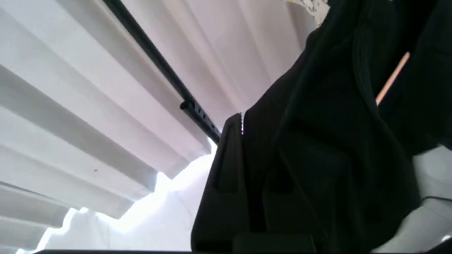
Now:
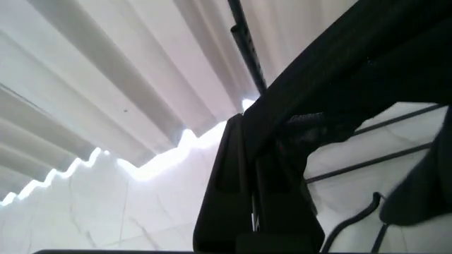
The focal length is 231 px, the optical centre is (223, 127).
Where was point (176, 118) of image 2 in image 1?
[146, 166]
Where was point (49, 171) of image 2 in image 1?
[17, 244]
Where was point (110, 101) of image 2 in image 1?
[78, 164]
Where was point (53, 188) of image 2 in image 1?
out of view
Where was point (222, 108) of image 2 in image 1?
[190, 148]
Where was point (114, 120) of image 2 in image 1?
[85, 179]
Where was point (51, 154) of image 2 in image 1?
[19, 225]
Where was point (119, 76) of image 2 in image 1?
[84, 139]
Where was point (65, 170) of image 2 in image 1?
[36, 238]
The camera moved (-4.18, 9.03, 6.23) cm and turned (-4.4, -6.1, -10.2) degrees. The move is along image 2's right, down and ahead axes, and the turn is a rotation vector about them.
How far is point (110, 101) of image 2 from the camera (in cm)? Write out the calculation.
Same point in image 1: (78, 164)
Lens distortion: small
Without the rotation = (78, 164) rotated by (4.4, 6.1, 10.2) degrees = (108, 122)
Shift in y = 122 - 101 = 21 px
Pixels from centre = 122 - 127 = -5 px
Depth = (focal length × move down - pixels from centre × move ahead) / shift = (231 × 9.03 - (-5) × 6.23) / 21 = (2085.93 - (-31.15)) / 21 = 2117.08 / 21 = 100.8 cm
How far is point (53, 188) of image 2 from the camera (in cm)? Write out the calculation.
Same point in image 1: out of view, so can't triangulate
Depth by eye ≈ 151.5 cm
